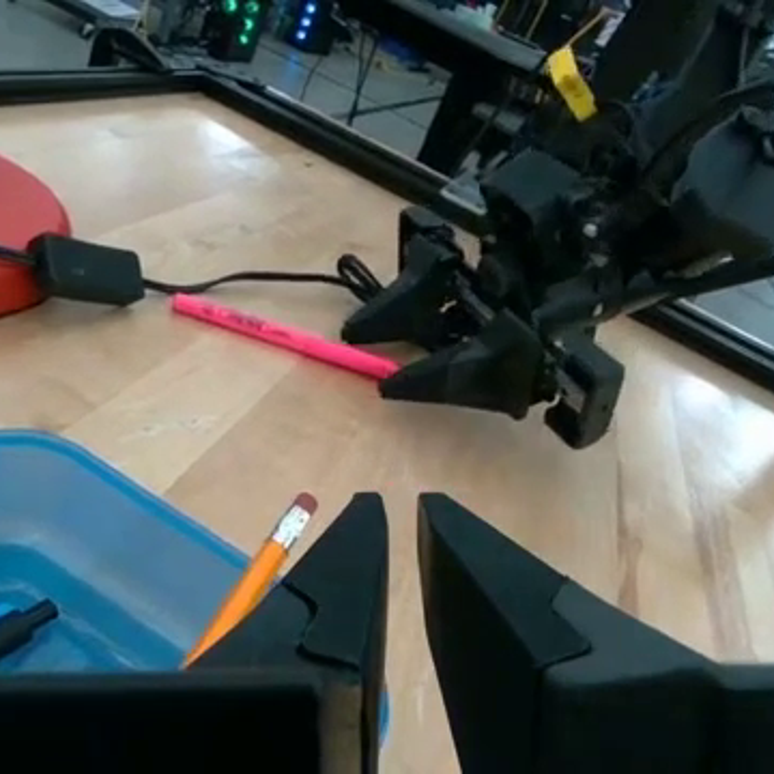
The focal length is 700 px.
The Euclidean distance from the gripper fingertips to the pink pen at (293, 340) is 28.2 centimetres.
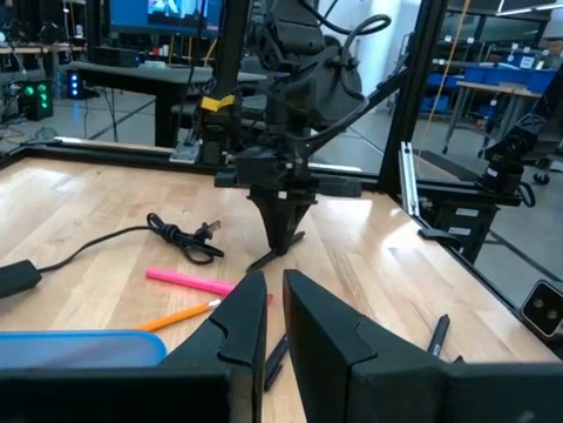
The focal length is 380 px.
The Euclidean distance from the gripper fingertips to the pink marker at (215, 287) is 30.2 centimetres.
